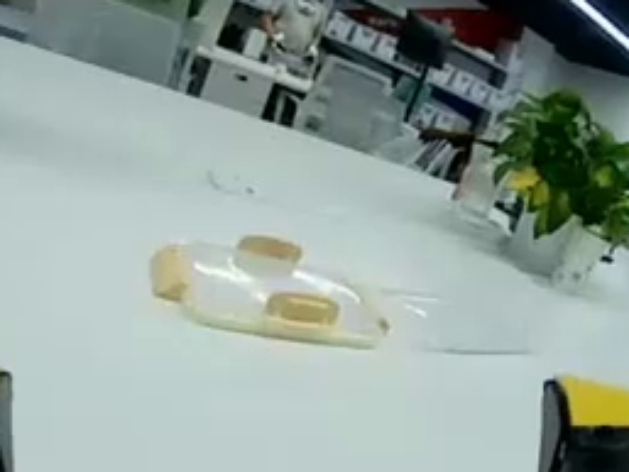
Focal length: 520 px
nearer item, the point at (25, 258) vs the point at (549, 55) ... The point at (25, 258)
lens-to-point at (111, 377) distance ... 27 centimetres
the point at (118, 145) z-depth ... 64 centimetres
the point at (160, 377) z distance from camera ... 29 centimetres
